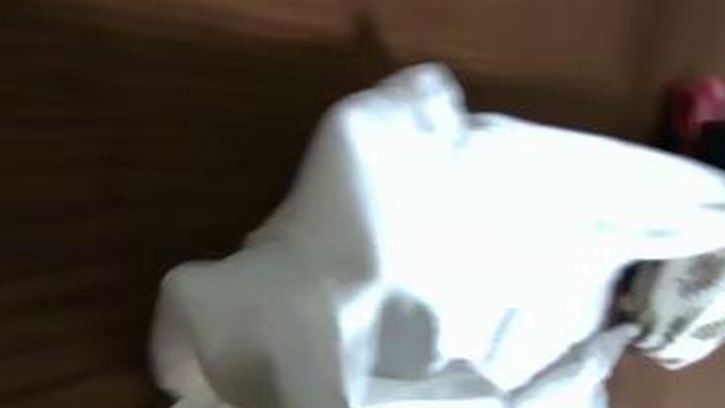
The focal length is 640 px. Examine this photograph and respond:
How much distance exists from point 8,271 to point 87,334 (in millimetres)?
28

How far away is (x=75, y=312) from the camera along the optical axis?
6.01 inches

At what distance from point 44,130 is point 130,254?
0.040 m

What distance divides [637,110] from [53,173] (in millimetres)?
591

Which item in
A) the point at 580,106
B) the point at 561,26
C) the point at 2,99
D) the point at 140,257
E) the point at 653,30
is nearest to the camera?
the point at 2,99

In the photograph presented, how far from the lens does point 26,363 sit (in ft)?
0.469

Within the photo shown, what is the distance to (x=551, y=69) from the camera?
41.5 centimetres

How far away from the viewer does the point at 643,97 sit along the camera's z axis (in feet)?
2.100

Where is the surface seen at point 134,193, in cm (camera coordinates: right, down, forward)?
(-6.0, -0.3, 16.3)

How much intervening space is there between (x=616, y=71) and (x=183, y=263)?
463 mm

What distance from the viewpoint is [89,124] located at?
5.90 inches

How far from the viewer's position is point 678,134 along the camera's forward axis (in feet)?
2.346

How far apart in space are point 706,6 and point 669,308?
412 mm

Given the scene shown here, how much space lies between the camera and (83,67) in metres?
0.147

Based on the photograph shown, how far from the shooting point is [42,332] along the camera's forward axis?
0.478ft

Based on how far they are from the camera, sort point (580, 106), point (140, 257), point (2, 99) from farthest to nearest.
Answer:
1. point (580, 106)
2. point (140, 257)
3. point (2, 99)

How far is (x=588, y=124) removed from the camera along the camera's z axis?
1.633 feet

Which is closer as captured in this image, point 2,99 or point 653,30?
point 2,99

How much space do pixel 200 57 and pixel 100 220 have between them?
53mm

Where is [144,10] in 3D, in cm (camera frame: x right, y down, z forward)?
(-5.6, -4.9, 15.9)

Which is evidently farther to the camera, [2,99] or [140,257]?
[140,257]

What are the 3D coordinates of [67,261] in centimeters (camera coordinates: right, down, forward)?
(-7.1, 1.4, 14.9)

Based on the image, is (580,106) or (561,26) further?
(580,106)
